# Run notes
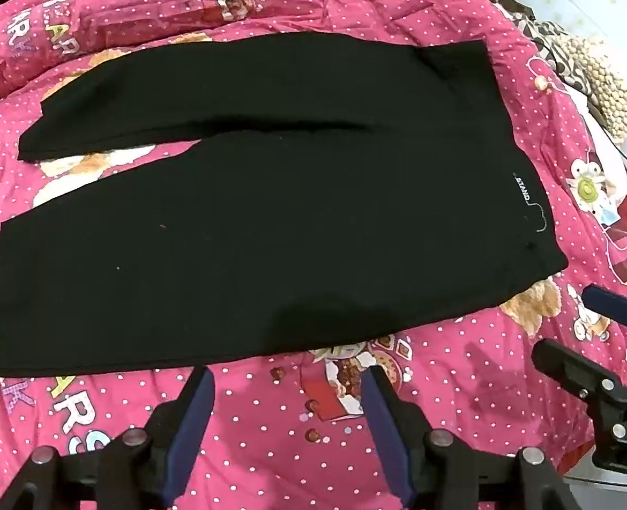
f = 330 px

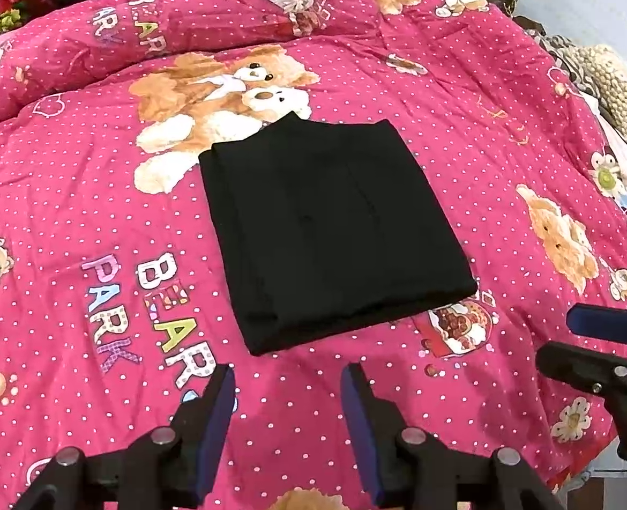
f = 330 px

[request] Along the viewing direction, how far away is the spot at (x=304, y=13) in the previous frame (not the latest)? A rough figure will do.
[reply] The spot at (x=304, y=13) in the previous frame (not the latest) sits about 388 mm away.
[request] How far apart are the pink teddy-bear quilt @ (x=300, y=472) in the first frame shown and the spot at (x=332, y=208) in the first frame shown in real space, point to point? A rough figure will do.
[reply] They're about 210 mm apart.
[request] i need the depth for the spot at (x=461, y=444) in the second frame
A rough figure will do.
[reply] The camera is 214 mm from the spot at (x=461, y=444) in the second frame.
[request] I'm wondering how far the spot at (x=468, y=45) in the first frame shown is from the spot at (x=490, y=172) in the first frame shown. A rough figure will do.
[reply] Just about 197 mm.
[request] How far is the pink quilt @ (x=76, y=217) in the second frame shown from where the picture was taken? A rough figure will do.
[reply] 265 mm.
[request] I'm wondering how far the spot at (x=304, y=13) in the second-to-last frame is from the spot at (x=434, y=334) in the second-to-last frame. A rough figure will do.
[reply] My estimate is 452 mm.
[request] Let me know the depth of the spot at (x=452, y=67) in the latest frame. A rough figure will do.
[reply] Looks like 461 mm.
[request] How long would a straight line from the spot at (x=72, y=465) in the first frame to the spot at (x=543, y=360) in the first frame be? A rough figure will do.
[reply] They're about 196 mm apart.
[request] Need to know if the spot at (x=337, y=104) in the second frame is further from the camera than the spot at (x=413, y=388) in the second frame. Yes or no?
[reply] yes
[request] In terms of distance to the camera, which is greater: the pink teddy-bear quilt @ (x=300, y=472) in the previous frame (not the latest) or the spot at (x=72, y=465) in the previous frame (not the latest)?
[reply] The pink teddy-bear quilt @ (x=300, y=472) in the previous frame (not the latest), it's more distant.
